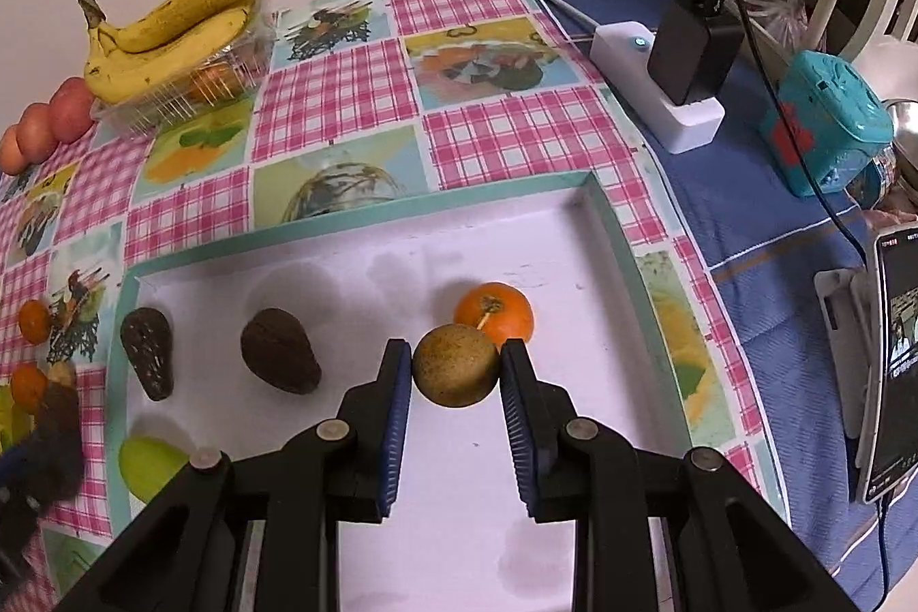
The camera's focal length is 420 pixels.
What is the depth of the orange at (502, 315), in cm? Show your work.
Actual size ~ 3.4 cm
Edge pixels: (466, 294), (532, 333)
Size in the image = sqrt((532 - 466)**2 + (333 - 294)**2) = 77 px
Distance = focal length * actual size / size in the image = 420 * 3.4 / 77 = 18.5 cm
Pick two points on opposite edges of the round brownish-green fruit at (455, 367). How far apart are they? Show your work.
Actual size ~ 2.5 cm
Edge pixels: (455, 324), (455, 407)
Size in the image = 407 - 324 = 83 px
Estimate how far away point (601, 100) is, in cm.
26.7
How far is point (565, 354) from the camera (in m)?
0.196
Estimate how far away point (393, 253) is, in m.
0.232
